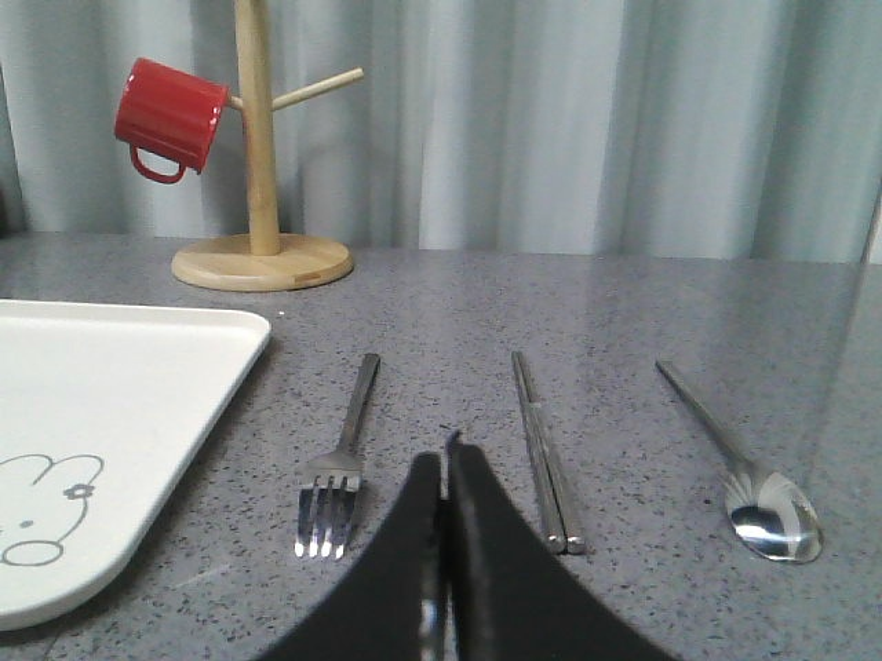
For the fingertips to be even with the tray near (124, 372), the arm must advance 25.1 cm.
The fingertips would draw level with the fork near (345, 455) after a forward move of 17.1 cm.
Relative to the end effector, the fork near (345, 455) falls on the left.
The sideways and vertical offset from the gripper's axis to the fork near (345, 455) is 4.6 cm left and 9.9 cm down.
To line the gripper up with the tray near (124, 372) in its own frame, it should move 18.1 cm left and 9.5 cm down.
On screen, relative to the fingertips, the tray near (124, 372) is higher.
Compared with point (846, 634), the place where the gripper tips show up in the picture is higher.
